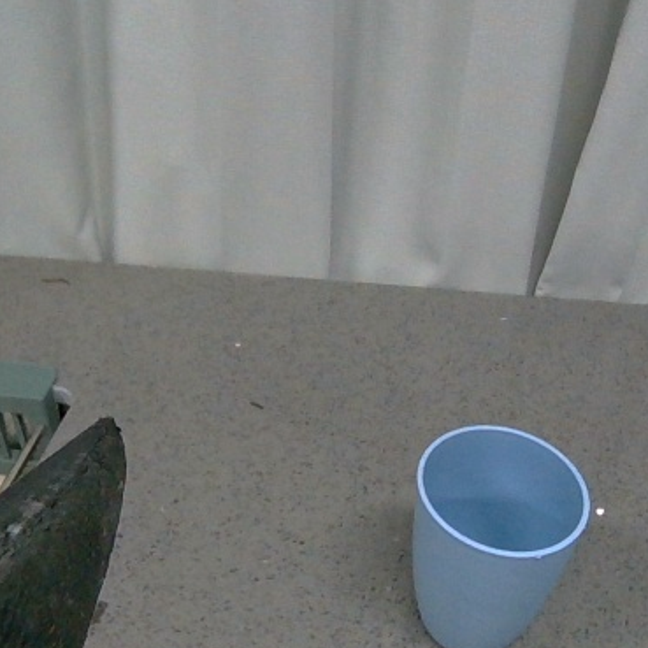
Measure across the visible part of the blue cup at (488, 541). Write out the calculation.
Physical size ≈ 7.3 cm
Opposite edges: (413, 535), (574, 548)
Apparent size = √((574 - 413)² + (548 - 535)²) = 162 px
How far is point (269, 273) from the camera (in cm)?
66.4
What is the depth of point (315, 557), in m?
0.41
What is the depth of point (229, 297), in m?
0.63
